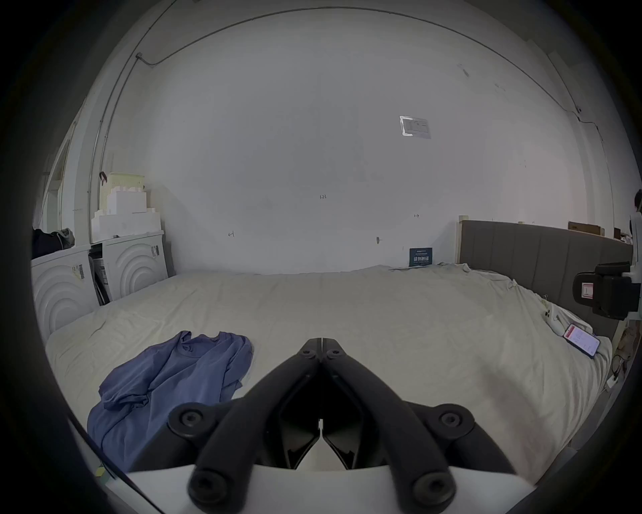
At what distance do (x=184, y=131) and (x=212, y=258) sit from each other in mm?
1107

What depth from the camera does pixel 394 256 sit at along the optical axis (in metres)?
1.19

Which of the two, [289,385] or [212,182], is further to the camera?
[212,182]

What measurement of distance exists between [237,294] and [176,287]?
0.45 m

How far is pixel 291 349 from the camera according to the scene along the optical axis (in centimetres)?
42.6

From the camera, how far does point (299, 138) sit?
106.5 centimetres

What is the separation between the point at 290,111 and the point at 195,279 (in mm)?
1264

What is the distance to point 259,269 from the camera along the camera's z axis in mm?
1241

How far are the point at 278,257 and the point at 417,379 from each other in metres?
1.06

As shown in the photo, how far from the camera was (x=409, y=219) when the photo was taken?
3.733ft

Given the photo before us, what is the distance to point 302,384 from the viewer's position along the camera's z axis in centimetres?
6.9

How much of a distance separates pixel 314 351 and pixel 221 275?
3.911 ft

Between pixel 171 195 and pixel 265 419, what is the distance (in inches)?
68.52

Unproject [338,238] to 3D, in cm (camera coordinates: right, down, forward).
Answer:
(10.7, -12.1, 118.1)

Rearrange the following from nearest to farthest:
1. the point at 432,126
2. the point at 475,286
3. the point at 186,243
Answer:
the point at 475,286, the point at 432,126, the point at 186,243

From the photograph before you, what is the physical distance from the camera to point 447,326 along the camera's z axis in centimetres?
45.0

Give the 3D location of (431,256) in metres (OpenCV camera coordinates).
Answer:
(0.758, -0.006, 1.173)

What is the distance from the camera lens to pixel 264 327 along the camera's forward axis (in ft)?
1.72

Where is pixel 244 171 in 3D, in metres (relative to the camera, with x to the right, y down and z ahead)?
(-0.518, -0.581, 1.121)

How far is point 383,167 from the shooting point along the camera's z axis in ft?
3.55

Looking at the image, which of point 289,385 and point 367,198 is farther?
point 367,198

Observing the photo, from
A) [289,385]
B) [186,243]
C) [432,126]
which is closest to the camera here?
[289,385]
